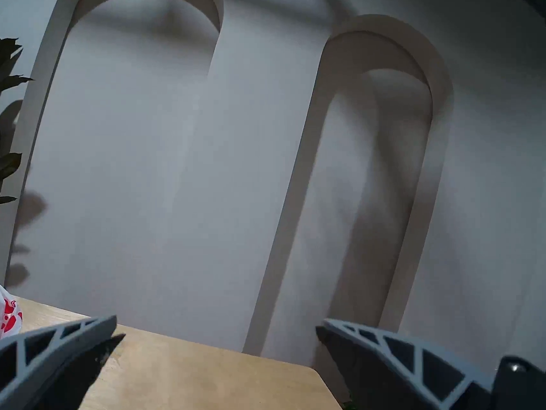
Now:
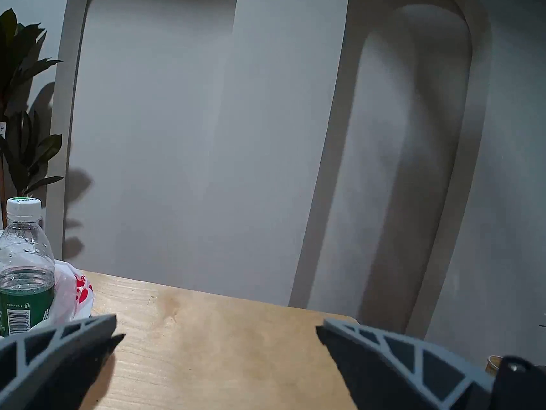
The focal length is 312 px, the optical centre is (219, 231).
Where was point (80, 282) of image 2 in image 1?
[9, 308]
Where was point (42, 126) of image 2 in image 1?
[3, 143]
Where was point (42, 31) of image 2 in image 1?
[18, 47]
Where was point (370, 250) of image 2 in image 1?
[325, 300]
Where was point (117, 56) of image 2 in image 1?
[91, 84]
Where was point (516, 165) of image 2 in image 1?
[470, 225]
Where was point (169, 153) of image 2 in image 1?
[132, 186]
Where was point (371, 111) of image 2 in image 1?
[333, 166]
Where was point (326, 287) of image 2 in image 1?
[280, 336]
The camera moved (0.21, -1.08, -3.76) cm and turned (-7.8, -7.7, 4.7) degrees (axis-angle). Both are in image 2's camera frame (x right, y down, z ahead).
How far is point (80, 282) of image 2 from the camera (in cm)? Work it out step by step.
Match in image 1: (9, 308)
Lens distortion: too large to triangulate
Depth ≈ 36.8 cm
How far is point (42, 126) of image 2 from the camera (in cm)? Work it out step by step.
Match in image 1: (3, 143)
Lens distortion: too large to triangulate
Depth ≈ 144.4 cm
